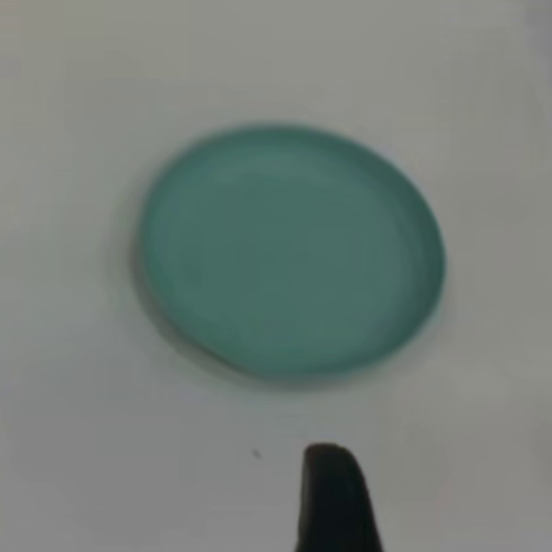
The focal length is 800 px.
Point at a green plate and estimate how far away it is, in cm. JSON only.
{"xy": [291, 253], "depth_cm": 52.1}
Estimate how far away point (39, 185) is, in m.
0.526
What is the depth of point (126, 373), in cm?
47.2
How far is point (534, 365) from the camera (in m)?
0.507
